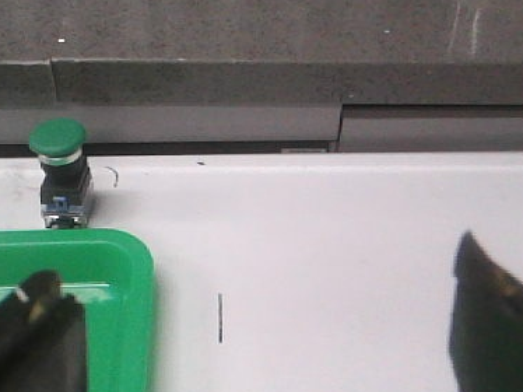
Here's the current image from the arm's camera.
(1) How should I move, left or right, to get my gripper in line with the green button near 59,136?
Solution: left
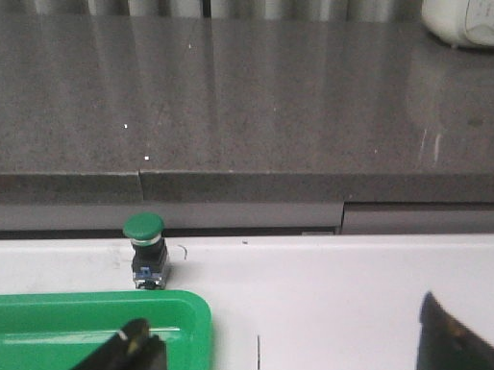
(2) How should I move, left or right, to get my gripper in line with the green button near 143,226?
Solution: left
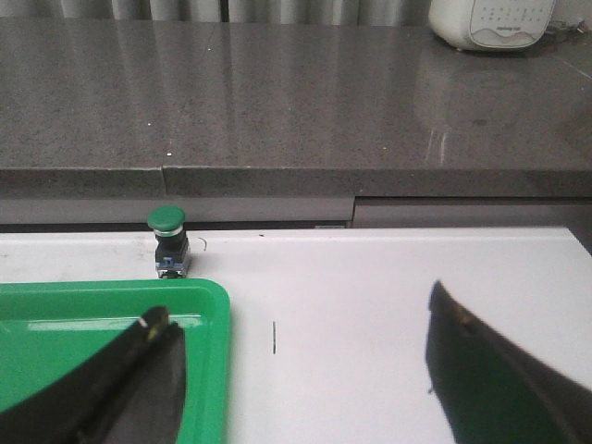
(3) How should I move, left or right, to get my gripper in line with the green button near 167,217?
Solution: left
